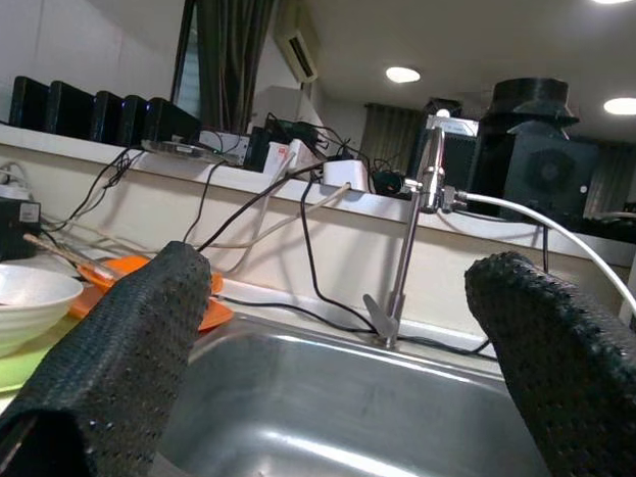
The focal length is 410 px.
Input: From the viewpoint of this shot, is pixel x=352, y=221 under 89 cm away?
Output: yes
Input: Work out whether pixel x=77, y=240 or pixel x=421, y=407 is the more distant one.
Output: Pixel x=77, y=240, I'd say.
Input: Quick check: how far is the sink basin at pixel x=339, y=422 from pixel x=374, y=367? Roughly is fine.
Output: 10 cm or so.
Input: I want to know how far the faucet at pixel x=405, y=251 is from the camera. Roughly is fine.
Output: About 63 cm.
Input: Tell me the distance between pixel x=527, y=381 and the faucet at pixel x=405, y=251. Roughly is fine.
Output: Around 56 cm.
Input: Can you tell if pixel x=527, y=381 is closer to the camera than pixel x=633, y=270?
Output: yes
